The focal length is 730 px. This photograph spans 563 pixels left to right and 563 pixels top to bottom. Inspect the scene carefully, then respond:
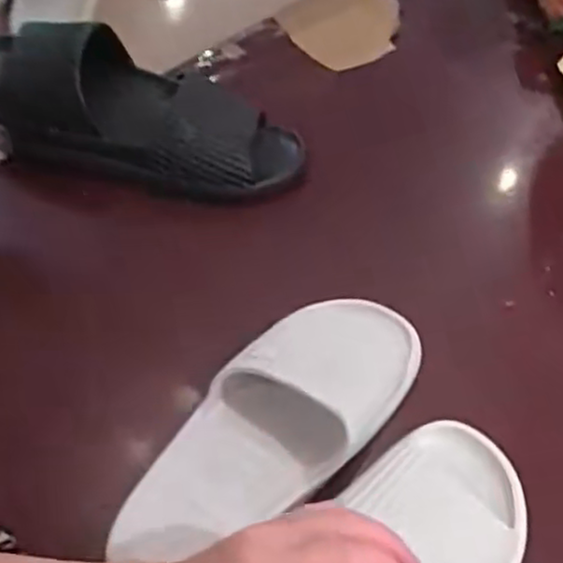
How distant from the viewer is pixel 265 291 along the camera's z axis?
2.370 ft

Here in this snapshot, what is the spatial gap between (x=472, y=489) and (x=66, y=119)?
470mm

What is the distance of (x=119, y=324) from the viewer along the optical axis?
72.7cm

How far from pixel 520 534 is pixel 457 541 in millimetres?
63

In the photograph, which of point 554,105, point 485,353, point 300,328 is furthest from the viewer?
point 554,105

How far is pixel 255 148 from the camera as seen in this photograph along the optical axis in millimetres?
698

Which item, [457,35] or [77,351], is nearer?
[77,351]

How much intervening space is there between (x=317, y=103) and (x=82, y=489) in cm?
48.6

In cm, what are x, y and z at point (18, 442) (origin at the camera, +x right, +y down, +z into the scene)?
(-27.3, 16.6, 76.7)

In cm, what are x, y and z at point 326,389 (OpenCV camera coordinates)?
(3.0, 7.2, 49.2)

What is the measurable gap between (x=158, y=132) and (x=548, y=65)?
19.50 inches

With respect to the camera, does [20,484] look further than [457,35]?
No

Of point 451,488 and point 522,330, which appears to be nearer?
point 451,488

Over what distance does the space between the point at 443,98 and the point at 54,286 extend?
48.3cm

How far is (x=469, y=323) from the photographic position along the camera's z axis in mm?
690

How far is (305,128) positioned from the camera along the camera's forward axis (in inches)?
31.53

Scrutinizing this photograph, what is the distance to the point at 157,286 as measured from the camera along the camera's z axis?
737 millimetres

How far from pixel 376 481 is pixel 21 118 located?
18.41 inches

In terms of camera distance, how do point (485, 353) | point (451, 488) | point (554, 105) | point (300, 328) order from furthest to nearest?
point (554, 105), point (485, 353), point (300, 328), point (451, 488)

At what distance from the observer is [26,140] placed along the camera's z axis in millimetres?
698

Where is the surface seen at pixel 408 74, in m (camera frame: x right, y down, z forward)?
(0.149, -0.244, 0.861)

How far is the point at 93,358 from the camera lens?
2.422ft

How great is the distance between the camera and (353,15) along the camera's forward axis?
914mm
